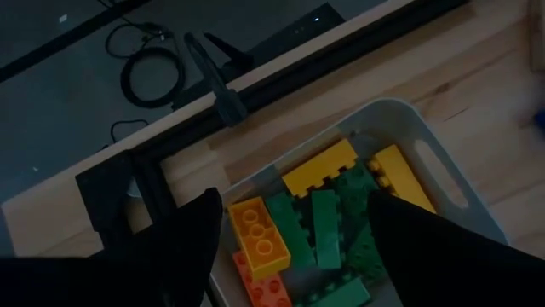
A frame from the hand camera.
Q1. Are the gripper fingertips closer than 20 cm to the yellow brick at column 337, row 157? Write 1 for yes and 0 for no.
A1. 1

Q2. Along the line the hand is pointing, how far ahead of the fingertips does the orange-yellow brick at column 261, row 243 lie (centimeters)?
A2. 8.7

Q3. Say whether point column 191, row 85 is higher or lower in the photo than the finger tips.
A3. higher

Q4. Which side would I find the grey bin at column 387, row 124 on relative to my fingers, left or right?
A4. right

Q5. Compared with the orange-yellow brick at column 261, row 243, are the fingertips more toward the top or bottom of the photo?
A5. top

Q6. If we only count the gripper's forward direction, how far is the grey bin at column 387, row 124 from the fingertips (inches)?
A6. 4.6

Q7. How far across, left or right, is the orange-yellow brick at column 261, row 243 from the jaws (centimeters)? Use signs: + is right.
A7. -2.1

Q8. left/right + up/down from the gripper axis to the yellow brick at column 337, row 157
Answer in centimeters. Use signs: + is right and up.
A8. (4.2, -2.4)

